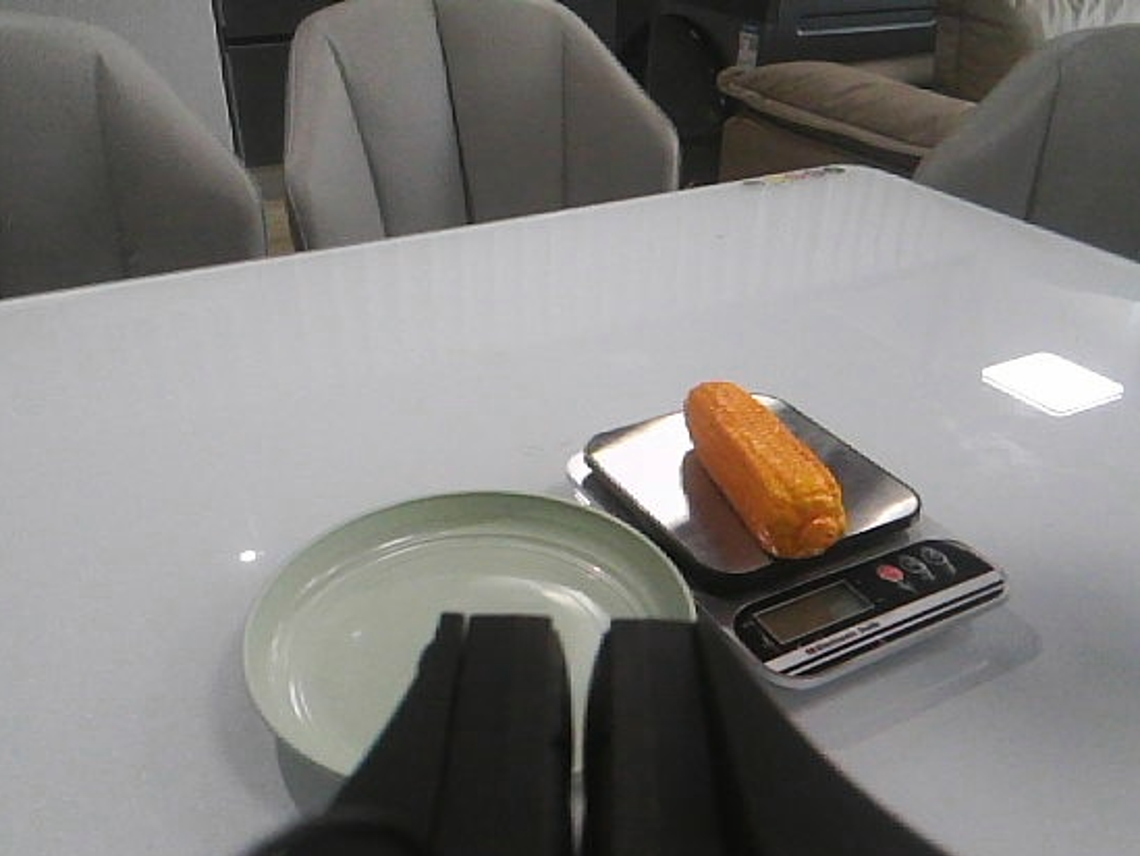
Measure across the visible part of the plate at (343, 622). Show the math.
Real size ≈ 19.7 cm
Edge pixels: (245, 662), (682, 580)
Size in pixels = √((682 - 245)² + (662 - 580)²) = 445 px
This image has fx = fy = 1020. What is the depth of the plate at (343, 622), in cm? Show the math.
Depth = focal length × real size / size in pixels = 1020 × 19.7 / 445 = 45.2 cm
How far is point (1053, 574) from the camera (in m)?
0.534
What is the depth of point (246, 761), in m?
0.416
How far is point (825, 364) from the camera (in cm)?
74.0
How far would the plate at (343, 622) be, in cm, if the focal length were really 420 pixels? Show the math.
Depth = focal length × real size / size in pixels = 420 × 19.7 / 445 = 18.6 cm
